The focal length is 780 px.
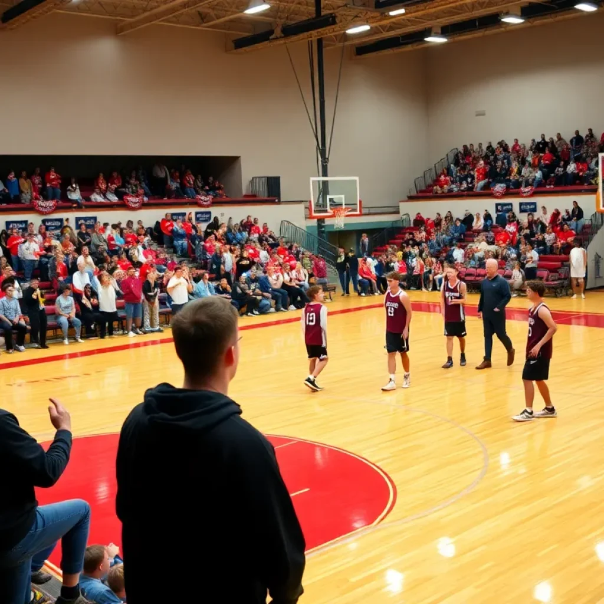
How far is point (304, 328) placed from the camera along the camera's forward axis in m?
11.9

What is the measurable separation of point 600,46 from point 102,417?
2581 centimetres

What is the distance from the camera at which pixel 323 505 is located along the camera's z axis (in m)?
7.12

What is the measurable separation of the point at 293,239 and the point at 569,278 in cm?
990

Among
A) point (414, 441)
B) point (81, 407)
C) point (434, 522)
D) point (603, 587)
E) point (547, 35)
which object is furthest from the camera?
point (547, 35)

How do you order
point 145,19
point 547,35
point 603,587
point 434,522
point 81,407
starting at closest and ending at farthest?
point 603,587 → point 434,522 → point 81,407 → point 145,19 → point 547,35

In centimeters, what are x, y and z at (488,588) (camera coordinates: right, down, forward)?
(127, 195, 531)

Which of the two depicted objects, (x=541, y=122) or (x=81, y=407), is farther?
(x=541, y=122)

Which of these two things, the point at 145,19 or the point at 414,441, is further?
the point at 145,19

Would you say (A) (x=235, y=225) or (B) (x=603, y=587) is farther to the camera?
(A) (x=235, y=225)

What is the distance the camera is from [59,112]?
24.6m

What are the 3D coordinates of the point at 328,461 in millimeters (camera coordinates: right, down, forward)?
(291, 1729, 8430)

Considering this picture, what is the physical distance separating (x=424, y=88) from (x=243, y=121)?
10.2 m

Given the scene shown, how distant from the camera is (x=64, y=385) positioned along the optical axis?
13.0 metres

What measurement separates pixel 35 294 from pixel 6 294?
595 millimetres

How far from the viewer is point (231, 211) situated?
27.2 metres

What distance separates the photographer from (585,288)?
25.4 meters

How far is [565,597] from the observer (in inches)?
202

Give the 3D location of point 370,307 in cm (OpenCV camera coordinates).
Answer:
(199, 16, 2248)

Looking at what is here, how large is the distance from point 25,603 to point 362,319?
1654 centimetres

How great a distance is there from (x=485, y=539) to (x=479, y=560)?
43 cm

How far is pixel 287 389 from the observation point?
12.2 meters

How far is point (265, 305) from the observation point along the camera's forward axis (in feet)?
71.8
